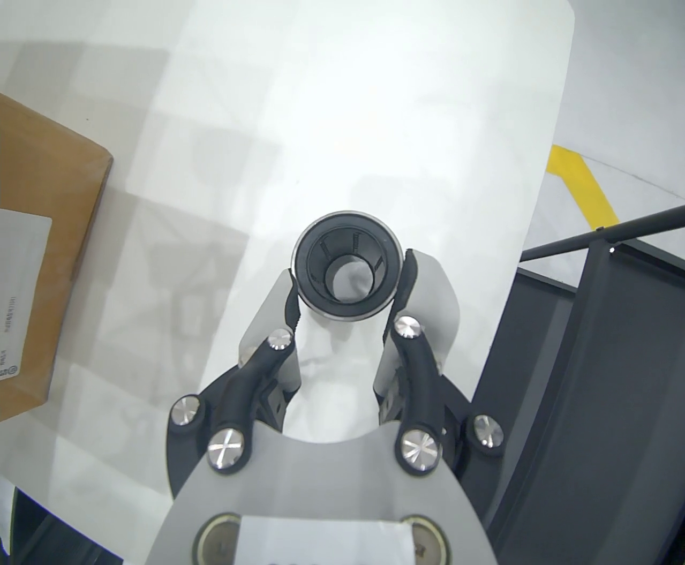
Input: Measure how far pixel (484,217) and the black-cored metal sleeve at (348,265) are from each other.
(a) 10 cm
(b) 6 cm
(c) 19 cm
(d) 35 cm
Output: a
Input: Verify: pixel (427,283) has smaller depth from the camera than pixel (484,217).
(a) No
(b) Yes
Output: b
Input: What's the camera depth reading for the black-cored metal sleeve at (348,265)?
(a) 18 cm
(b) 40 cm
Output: a
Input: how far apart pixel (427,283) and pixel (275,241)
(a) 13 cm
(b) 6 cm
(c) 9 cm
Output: a
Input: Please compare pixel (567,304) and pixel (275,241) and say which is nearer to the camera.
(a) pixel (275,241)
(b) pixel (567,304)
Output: a
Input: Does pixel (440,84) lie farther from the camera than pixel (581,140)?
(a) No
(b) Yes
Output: a
